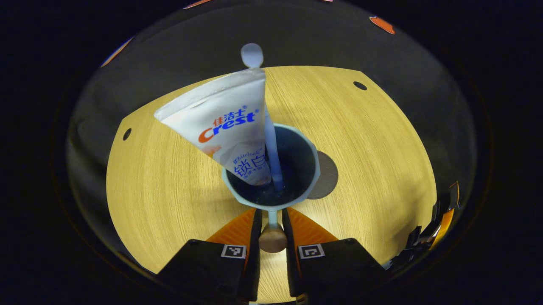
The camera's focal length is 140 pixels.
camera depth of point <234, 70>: 381 millimetres.
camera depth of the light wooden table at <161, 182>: 239 millimetres.
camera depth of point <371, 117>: 297 millimetres.
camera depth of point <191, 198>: 224 millimetres.
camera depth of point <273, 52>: 335 millimetres.
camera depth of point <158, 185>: 235 millimetres.
